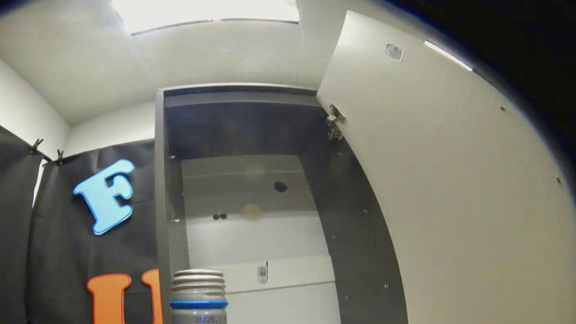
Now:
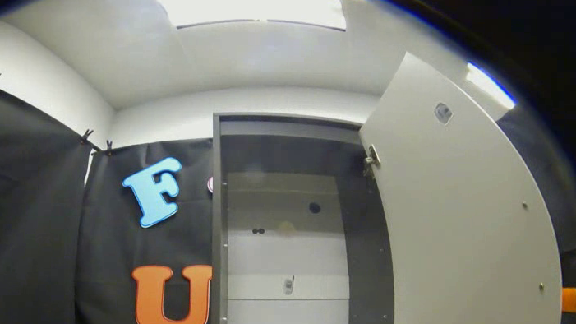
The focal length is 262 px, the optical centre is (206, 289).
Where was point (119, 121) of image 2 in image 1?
[74, 135]
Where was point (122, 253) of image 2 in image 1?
[76, 265]
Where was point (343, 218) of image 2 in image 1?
[313, 194]
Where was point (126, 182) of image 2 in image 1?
[78, 188]
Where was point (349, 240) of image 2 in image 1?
[324, 216]
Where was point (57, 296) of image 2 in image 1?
[8, 314]
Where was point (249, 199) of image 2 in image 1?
[207, 184]
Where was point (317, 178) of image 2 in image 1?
[279, 157]
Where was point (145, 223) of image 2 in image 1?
[98, 229]
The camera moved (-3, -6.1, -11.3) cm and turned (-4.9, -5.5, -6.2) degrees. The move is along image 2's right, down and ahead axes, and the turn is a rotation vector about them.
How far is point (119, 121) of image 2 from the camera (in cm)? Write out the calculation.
Same point in image 1: (74, 135)
Lens distortion: too large to triangulate
Depth by eye ≈ 142.3 cm
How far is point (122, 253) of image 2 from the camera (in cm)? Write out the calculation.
Same point in image 1: (76, 265)
Lens distortion: too large to triangulate
Depth by eye ≈ 92.9 cm
